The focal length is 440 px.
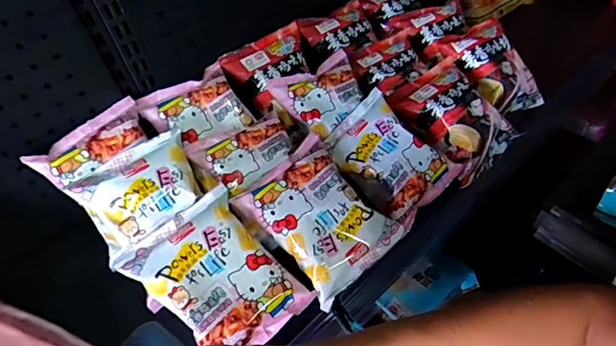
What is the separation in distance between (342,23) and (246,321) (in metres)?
0.492

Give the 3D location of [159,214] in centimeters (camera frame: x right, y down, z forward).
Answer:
(-16.4, 4.7, 51.1)

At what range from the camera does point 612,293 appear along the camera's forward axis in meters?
0.320

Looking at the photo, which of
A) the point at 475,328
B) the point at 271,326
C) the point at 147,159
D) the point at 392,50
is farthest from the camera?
the point at 392,50

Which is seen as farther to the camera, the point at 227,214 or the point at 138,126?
the point at 138,126

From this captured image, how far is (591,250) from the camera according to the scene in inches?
20.11

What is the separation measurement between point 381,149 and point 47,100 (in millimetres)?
387

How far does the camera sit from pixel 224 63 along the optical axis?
65.7cm

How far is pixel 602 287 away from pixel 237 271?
0.345 metres

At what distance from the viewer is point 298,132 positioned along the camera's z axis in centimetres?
65.2

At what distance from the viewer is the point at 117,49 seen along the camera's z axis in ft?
1.834

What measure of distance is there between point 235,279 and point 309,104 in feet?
0.864

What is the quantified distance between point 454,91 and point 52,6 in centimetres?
47.9

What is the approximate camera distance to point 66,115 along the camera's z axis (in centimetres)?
55.6

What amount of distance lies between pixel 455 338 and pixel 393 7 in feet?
2.056

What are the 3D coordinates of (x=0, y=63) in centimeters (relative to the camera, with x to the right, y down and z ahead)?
(-30.7, -10.9, 48.6)

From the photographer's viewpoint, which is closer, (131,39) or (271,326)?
(271,326)

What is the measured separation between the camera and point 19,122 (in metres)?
0.527

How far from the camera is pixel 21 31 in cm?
48.2

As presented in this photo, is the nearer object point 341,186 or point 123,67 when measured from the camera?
point 341,186

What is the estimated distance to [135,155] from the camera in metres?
0.542

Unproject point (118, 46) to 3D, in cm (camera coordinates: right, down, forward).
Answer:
(-22.3, -15.0, 55.9)

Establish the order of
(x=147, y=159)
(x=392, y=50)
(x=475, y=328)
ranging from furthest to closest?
(x=392, y=50) → (x=147, y=159) → (x=475, y=328)
